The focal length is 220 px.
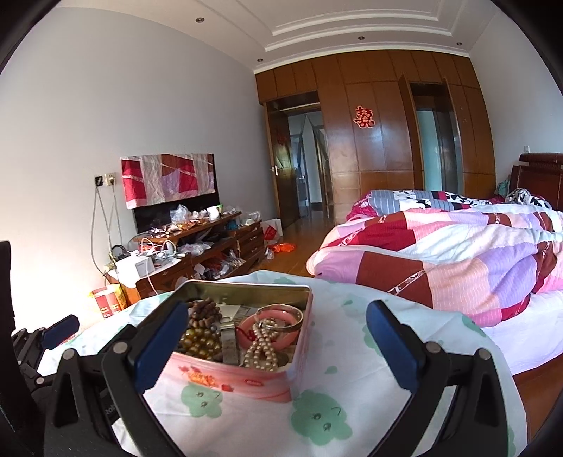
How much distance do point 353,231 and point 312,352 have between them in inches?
27.65

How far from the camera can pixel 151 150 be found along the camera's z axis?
4.610 feet

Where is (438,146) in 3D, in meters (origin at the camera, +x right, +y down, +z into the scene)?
(2.578, -1.484, 2.413)

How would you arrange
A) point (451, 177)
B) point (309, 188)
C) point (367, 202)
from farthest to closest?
1. point (309, 188)
2. point (451, 177)
3. point (367, 202)

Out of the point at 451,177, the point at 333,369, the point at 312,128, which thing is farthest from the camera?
the point at 312,128

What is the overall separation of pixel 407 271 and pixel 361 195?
2512mm

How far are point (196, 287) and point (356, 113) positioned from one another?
293.7 centimetres

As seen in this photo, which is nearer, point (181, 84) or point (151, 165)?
point (151, 165)

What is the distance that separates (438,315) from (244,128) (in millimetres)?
2846

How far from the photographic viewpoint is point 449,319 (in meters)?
0.180

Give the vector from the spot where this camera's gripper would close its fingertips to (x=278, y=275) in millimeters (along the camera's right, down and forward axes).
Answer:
(5, 30, 272)

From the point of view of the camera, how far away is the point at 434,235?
524 mm

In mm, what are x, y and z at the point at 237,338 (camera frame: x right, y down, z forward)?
(-43, 115, 232)

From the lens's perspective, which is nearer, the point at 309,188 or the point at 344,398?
the point at 344,398

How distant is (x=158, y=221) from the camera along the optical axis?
1.408 m

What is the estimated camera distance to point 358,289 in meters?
0.310

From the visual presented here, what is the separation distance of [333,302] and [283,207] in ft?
10.027

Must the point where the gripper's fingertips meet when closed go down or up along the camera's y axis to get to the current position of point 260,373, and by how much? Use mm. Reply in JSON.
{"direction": "down", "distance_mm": 73}

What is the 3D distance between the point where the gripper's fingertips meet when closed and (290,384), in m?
0.088

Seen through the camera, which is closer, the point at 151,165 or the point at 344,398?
the point at 344,398

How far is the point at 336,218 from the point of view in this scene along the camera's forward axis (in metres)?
2.977

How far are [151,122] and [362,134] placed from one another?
95.78 inches

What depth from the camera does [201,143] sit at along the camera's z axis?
6.215ft

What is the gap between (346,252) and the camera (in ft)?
1.808

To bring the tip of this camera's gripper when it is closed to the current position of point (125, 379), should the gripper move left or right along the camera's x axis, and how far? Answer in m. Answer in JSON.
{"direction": "left", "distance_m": 0.046}

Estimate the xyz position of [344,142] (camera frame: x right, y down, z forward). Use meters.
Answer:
(0.929, -1.307, 2.566)

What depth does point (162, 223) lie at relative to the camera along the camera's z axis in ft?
4.737
